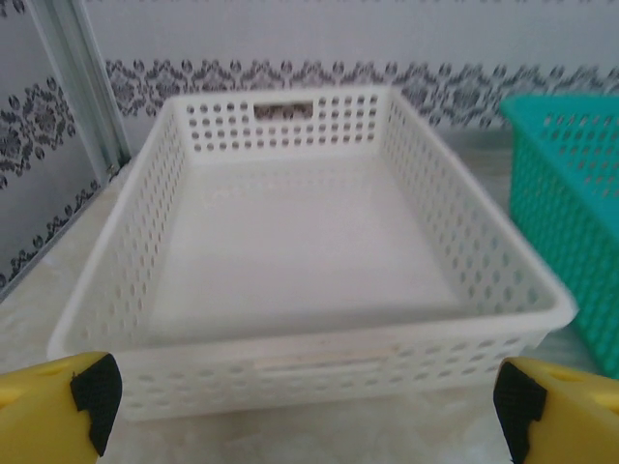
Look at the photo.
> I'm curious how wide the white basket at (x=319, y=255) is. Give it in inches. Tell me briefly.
It measures about 10 inches.
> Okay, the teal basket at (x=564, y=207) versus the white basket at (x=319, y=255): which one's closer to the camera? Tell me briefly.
Pretty sure it's the teal basket.
